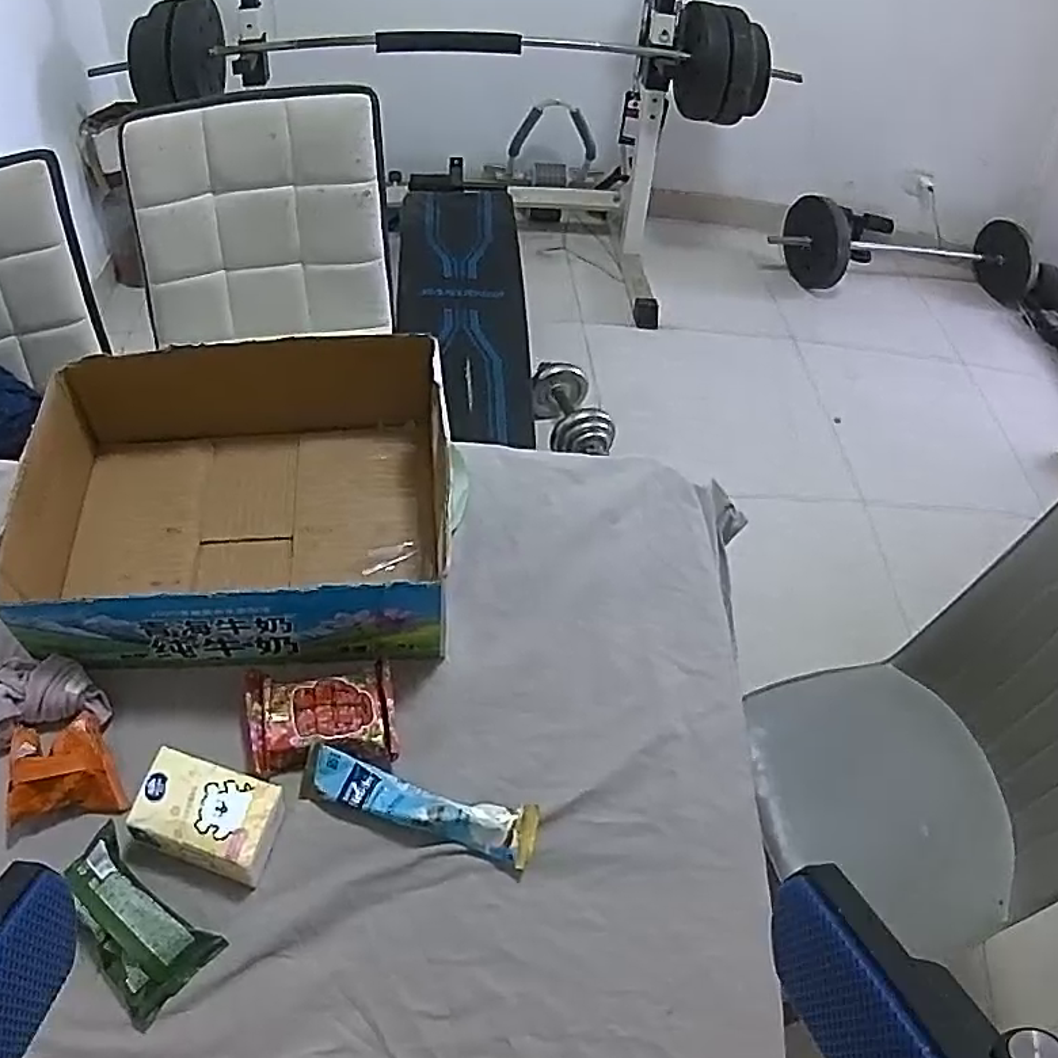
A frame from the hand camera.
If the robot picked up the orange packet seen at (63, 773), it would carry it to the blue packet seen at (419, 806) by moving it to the right in the frame.
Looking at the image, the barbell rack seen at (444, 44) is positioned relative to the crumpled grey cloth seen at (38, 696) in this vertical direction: up.
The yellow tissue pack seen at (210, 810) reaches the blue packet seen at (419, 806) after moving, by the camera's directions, 6 inches to the right, 0 inches up and 1 inch forward.
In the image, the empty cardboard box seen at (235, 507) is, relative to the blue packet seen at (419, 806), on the left.
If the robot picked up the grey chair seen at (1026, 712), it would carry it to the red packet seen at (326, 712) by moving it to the left in the frame.
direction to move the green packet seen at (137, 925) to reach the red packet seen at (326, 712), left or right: right
